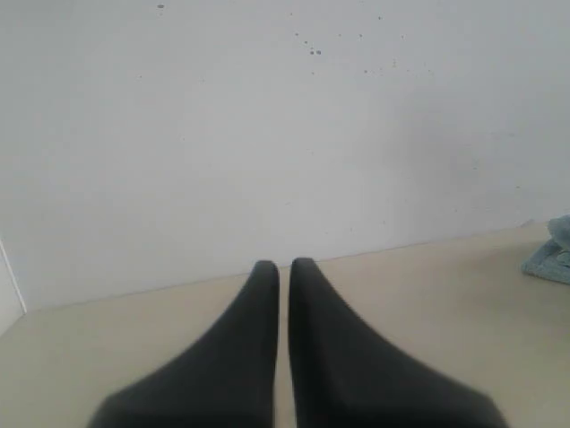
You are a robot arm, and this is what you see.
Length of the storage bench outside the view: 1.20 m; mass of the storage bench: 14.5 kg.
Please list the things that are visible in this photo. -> A pale wall, a light tan surface, two dark gripper fingers and a blue-grey cloth are visible.
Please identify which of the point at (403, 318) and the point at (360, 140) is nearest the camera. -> The point at (403, 318) is closer.
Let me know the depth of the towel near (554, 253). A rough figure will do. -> Depth: 59 cm.
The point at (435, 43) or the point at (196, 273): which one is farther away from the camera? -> The farther one is the point at (196, 273).
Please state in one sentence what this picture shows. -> The picture shows a mostly bare, light tan surface in front of a pale wall, with dark gripper fingers in the foreground and part of a blue-grey cloth at the right edge.
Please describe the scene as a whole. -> A light tan, largely empty surface extends to a plain pale wall marked with a few small dark specks. Two dark, blurred gripper fingers point into the view from the bottom edge. A blue-grey cloth is partly visible at the right edge.
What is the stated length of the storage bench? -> The stated length of the storage bench is 1.20 m.
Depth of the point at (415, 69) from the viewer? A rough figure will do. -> It's 61 cm away.
